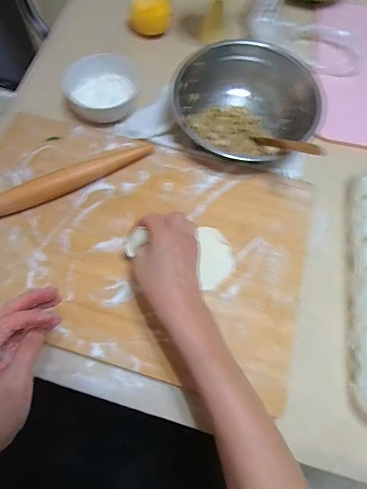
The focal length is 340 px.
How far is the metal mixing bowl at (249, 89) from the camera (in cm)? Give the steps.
Opposite edges: (171, 101), (322, 101)
Physical size ≈ 22.0 cm
Size in the image = 322 − 171 = 151 px
Distance = focal length × physical size ÷ size in the image = 340 × 22.0 ÷ 151 = 49.5 cm
